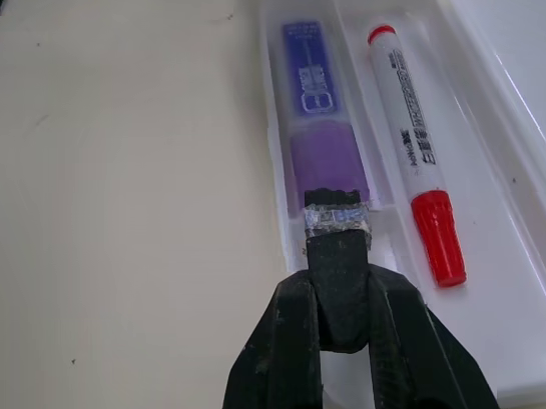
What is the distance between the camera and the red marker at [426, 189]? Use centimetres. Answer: Approximately 14.6 centimetres.
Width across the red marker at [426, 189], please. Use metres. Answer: I'd estimate 0.014 metres.
